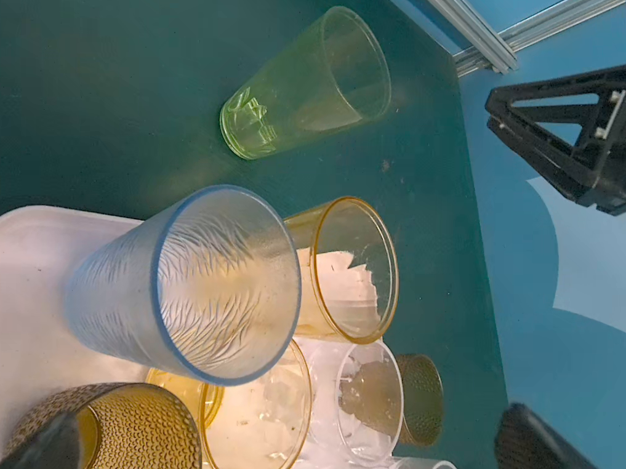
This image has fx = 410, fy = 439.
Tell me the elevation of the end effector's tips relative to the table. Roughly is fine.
21 cm
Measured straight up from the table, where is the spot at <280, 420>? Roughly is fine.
8 cm
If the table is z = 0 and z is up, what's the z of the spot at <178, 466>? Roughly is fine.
8 cm
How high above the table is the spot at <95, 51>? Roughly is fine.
0 cm
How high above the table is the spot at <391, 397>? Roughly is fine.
8 cm
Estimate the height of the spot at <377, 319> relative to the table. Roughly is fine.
14 cm
